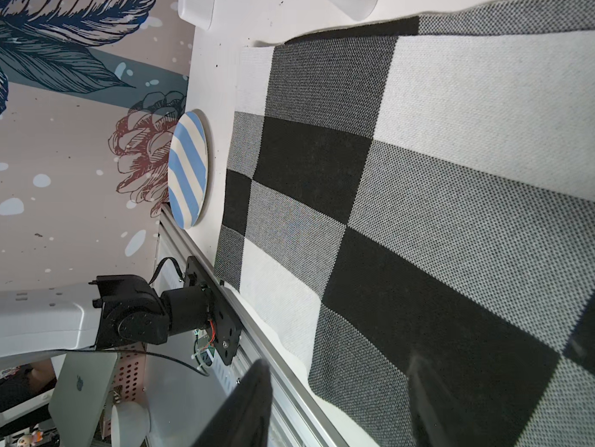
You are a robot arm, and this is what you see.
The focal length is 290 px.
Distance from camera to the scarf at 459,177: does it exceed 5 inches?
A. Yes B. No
A
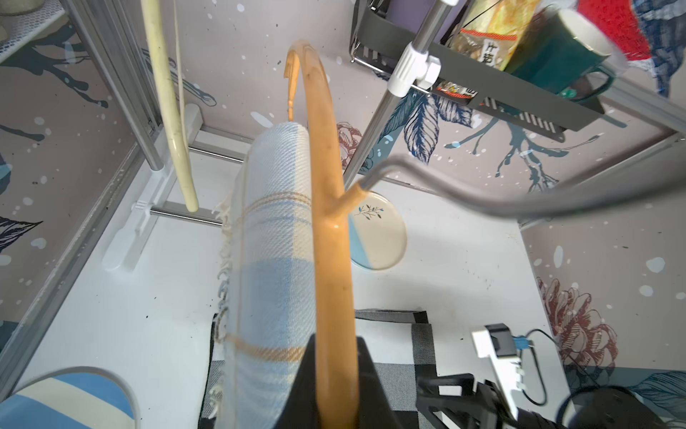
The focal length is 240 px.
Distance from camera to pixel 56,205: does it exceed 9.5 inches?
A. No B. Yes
B
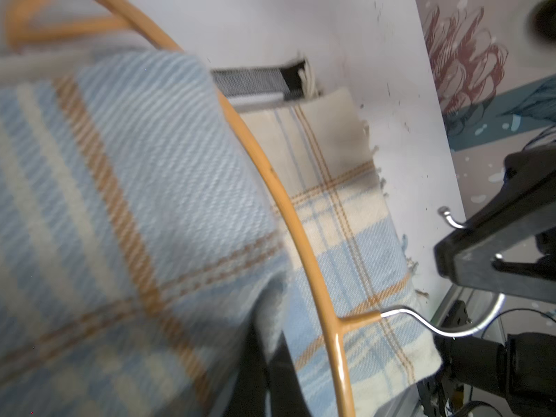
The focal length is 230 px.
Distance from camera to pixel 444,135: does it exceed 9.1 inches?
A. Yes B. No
A
